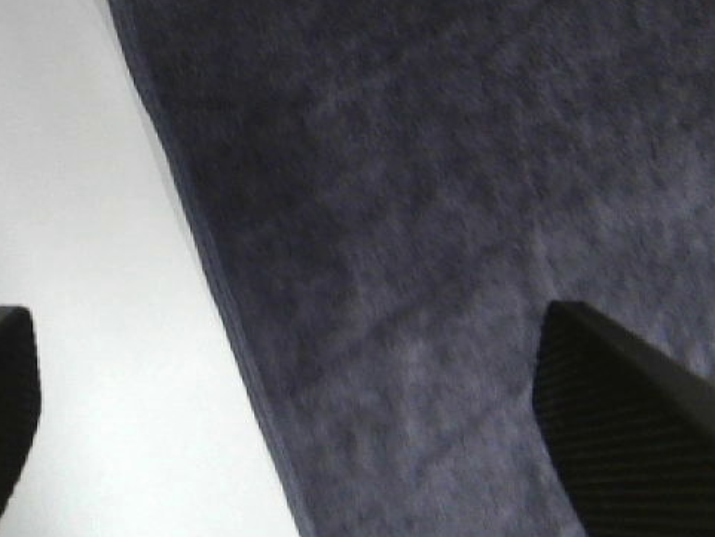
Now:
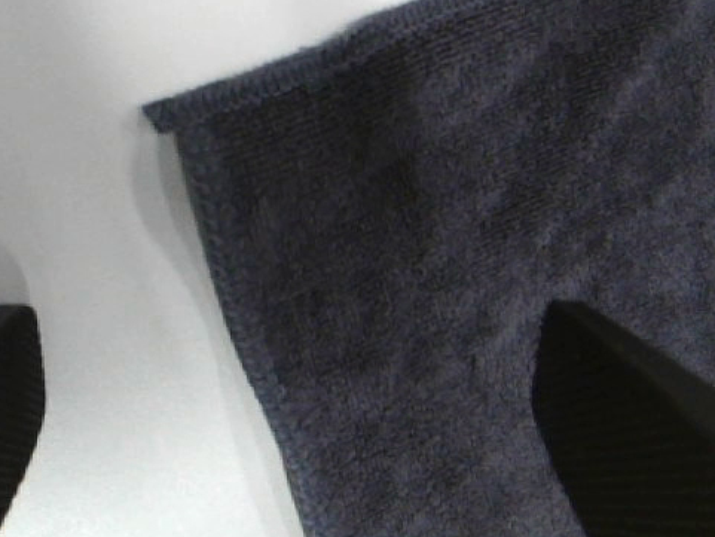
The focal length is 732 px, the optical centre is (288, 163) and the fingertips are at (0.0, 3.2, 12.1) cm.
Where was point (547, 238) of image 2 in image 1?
[353, 46]
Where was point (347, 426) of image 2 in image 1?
[210, 144]
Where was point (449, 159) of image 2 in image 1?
out of view
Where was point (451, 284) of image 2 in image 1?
[281, 65]
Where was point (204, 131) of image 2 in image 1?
out of view
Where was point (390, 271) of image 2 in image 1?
[236, 49]
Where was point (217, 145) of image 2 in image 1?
out of view
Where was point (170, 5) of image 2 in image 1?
out of view
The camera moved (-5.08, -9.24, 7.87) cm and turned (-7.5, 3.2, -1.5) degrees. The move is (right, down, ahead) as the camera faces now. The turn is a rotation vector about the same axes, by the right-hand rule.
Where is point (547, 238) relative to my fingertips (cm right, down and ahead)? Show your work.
Match in image 1: (353, 46)
Lens distortion: small
Without the rotation = (353, 46) rotated by (7.5, -3.2, 1.5) degrees = (318, -53)
Disparity in y = -53 - 238 = -291 px
Pixels from centre = -53 - 163 = -216 px
Depth = (focal length · move down - pixels from centre · move ahead) / disparity = (732 · (-9.24) - (-216) · 7.87) / (-291) = (-6763.68 - (-1699.92)) / (-291) = -5063.76 / (-291) = 17.4 cm
Right of the camera = (x - centre x) · depth / focal length = (547 - 288) · 17.4 / 732 = 6.2 cm
Down from the camera = (y - centre y) · depth / focal length = (238 - 163) · 17.4 / 732 = 1.8 cm
Offset = (right, down, depth) - fingertips = (6.2, 1.8, 17.4) - (0.0, 3.2, 12.1) = (6.2, -1.4, 5.3) cm
Between the fingers? no
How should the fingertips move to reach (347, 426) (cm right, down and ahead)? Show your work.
Match in image 1: (210, 144)
Lens distortion: small
Without the rotation = (210, 144) rotated by (7.5, -3.2, 1.5) degrees = (169, 44)
Disparity in y = 44 - 426 = -382 px
Pixels from centre = 44 - 163 = -119 px
Depth = (focal length · move down - pixels from centre · move ahead) / disparity = (732 · (-9.24) - (-119) · 7.87) / (-382) = (-6763.68 - (-936.53)) / (-382) = -5827.15 / (-382) = 15.3 cm
Right of the camera = (x - centre x) · depth / focal length = (347 - 288) · 15.3 / 732 = 1.2 cm
Down from the camera = (y - centre y) · depth / focal length = (426 - 163) · 15.3 / 732 = 5.5 cm
Offset = (right, down, depth) - fingertips = (1.2, 5.5, 15.3) - (0.0, 3.2, 12.1) = (1.2, 2.3, 3.2) cm
Between the fingers? no
